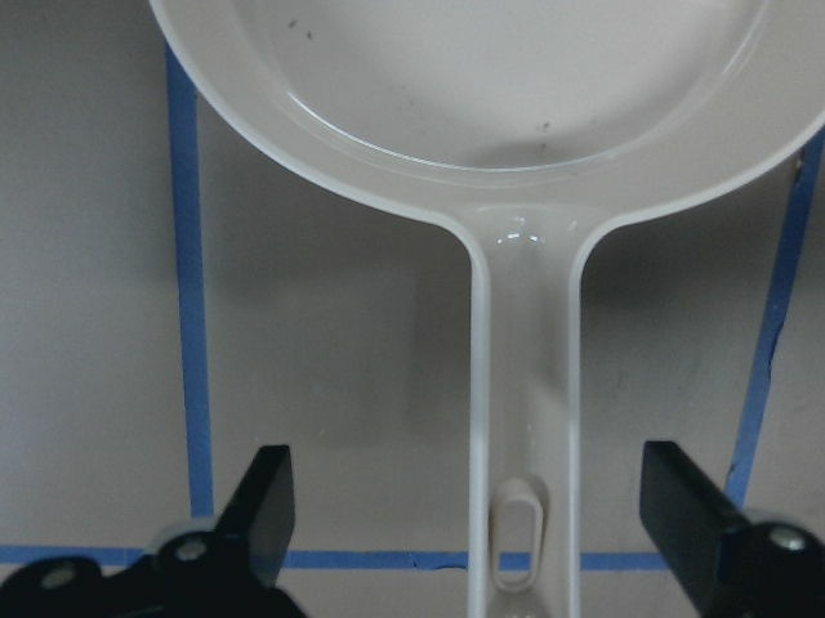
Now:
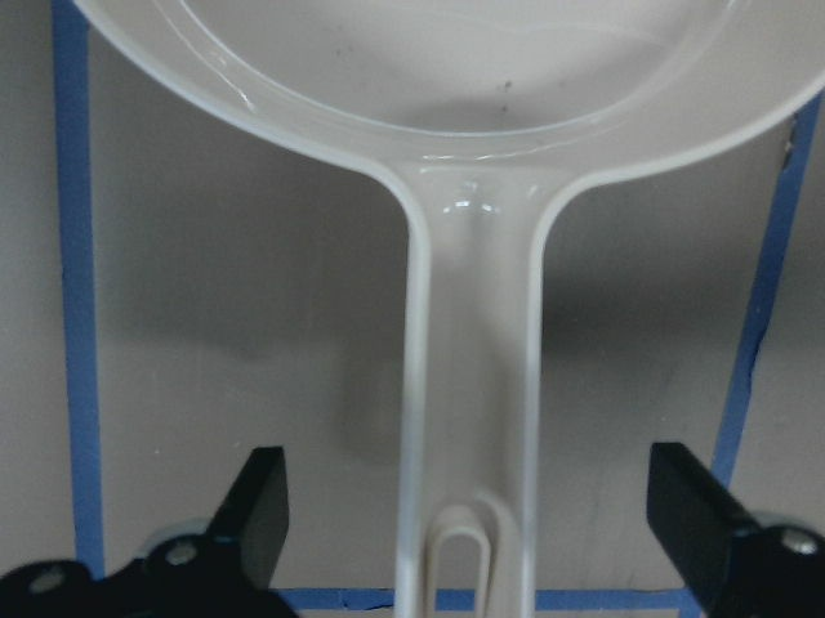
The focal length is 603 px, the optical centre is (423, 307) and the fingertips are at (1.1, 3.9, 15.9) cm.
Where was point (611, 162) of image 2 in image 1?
[636, 202]
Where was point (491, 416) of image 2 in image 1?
[539, 411]
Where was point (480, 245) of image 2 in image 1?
[528, 270]
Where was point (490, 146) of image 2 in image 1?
[535, 178]
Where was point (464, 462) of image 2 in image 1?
[517, 449]
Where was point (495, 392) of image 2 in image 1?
[542, 391]
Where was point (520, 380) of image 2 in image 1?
[563, 383]
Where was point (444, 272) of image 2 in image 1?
[499, 294]
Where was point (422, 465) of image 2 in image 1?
[487, 449]
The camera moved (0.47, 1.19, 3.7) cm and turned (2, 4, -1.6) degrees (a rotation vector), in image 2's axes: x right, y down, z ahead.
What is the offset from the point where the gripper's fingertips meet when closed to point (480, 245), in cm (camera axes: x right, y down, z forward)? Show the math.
Same point in image 1: (528, 270)
Lens distortion: small
Without the rotation = (528, 270) rotated by (-2, -4, 1.6) degrees = (486, 294)
Disparity in y = 294 - 245 = 49 px
Pixels from centre = 294 - 307 = -13 px
Depth = (focal length * move down - pixels from centre * move ahead) / disparity = (603 * 1.19 - (-13) * 3.7) / 49 = (717.57 - (-48.1)) / 49 = 765.67 / 49 = 15.6 cm
Right of the camera = (x - centre x) * depth / focal length = (480 - 423) * 15.6 / 603 = 1.5 cm
Down from the camera = (y - centre y) * depth / focal length = (245 - 307) * 15.6 / 603 = -1.6 cm
From the fingertips = (right, down, depth) - fingertips = (1.5, -1.6, 15.6) - (1.1, 3.9, 15.9) = (0.4, -5.5, -0.3) cm
Between the fingers? no
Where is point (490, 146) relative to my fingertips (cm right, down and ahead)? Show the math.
Same point in image 1: (535, 178)
Lens distortion: small
Without the rotation = (535, 178) rotated by (-2, -4, 1.6) degrees = (495, 204)
Disparity in y = 204 - 146 = 58 px
Pixels from centre = 204 - 307 = -103 px
Depth = (focal length * move down - pixels from centre * move ahead) / disparity = (603 * 1.19 - (-103) * 3.7) / 58 = (717.57 - (-381.1)) / 58 = 1098.67 / 58 = 18.9 cm
Right of the camera = (x - centre x) * depth / focal length = (490 - 423) * 18.9 / 603 = 2.1 cm
Down from the camera = (y - centre y) * depth / focal length = (146 - 307) * 18.9 / 603 = -5.0 cm
From the fingertips = (right, down, depth) - fingertips = (2.1, -5.0, 18.9) - (1.1, 3.9, 15.9) = (1.0, -8.9, 3.0) cm
Between the fingers? no
